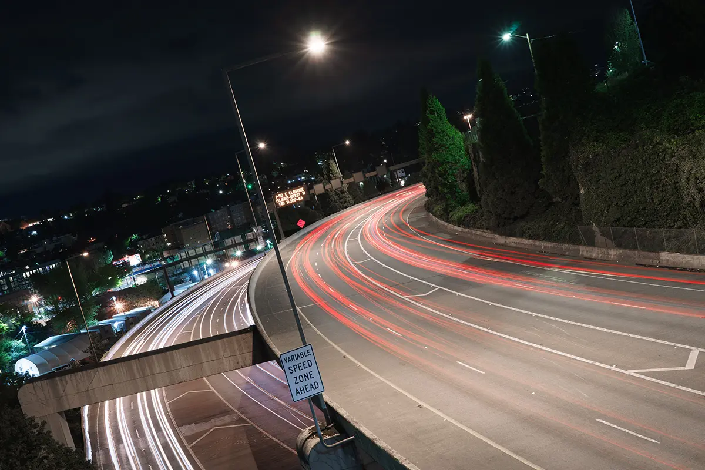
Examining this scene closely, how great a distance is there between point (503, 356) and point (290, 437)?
14899mm

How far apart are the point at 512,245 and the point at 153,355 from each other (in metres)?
24.9

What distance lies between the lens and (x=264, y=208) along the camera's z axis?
1752cm

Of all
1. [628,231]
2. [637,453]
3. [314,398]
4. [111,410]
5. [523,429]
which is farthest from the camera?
[111,410]

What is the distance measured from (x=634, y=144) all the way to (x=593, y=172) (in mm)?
3406

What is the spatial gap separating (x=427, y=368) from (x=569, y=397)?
608cm

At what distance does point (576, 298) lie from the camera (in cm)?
2527

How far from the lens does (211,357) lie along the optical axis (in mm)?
29672

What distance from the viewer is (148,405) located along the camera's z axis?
3938 cm

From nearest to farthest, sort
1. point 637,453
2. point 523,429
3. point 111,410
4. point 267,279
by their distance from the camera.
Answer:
point 637,453
point 523,429
point 111,410
point 267,279

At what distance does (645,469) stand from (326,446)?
7.97m

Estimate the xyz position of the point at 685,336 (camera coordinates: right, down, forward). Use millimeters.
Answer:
(10860, 3326, 18312)

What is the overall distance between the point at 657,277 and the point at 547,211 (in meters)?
13.5

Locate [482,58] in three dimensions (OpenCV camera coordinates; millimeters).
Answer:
(9674, -13124, 41719)

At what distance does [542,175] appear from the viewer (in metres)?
40.3

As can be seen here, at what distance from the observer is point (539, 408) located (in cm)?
1568

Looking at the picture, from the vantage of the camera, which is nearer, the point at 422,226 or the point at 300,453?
the point at 300,453

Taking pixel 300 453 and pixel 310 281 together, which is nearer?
pixel 300 453

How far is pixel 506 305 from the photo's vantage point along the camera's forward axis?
26688 mm

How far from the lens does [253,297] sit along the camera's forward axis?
41500mm

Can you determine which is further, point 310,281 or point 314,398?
point 310,281

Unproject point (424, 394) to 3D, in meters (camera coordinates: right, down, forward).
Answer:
(2.38, 5.28, 18.56)

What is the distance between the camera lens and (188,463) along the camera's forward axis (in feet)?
96.5
